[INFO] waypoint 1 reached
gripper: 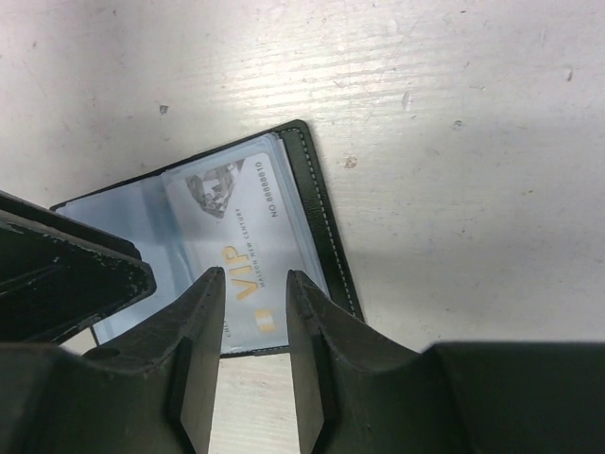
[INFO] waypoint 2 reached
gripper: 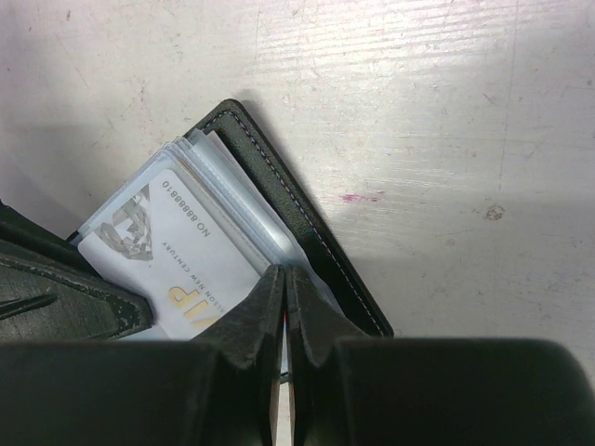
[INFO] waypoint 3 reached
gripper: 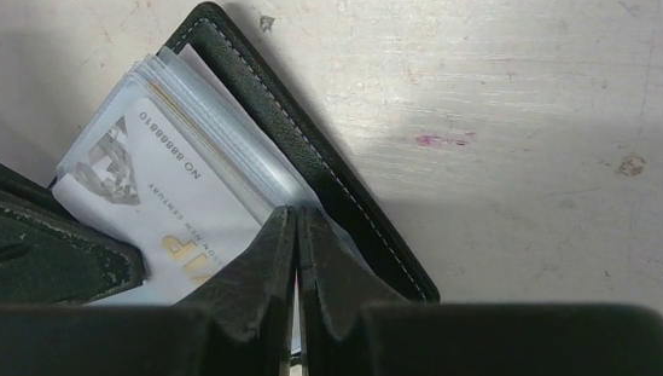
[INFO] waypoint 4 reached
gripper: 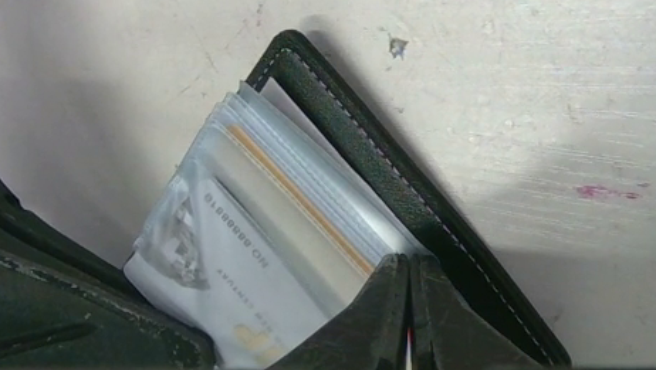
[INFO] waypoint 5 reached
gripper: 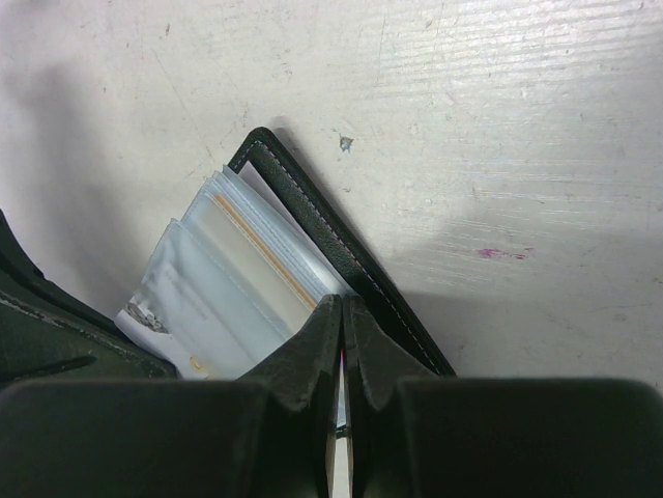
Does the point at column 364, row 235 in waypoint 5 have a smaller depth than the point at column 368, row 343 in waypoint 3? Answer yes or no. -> no
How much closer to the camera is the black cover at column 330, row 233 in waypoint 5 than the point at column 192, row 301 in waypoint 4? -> 5.0 centimetres
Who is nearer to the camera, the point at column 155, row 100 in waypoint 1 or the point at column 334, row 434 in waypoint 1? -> the point at column 334, row 434 in waypoint 1
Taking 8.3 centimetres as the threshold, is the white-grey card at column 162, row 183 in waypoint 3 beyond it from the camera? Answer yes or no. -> yes
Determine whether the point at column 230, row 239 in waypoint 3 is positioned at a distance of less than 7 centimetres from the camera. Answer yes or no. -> no
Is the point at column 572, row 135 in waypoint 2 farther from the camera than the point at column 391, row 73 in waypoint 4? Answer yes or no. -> no
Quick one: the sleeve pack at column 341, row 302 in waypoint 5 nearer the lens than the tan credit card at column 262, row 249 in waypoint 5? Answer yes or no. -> yes
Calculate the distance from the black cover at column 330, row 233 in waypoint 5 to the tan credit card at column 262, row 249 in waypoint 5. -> 2.8 centimetres
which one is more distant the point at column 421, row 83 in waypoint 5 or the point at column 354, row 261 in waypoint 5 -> the point at column 354, row 261 in waypoint 5
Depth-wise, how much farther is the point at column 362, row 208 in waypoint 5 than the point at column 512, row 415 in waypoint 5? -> 10.9 centimetres
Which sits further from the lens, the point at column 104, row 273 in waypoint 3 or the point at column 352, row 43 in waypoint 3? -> the point at column 104, row 273 in waypoint 3
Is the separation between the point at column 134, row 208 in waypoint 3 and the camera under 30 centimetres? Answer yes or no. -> yes
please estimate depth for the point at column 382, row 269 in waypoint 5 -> 14.3 centimetres
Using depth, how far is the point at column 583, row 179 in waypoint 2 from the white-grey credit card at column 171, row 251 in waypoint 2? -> 13.2 centimetres
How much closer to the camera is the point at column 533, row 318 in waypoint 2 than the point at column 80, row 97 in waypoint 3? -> 5.8 centimetres
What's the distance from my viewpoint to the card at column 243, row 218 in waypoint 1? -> 18.5 centimetres
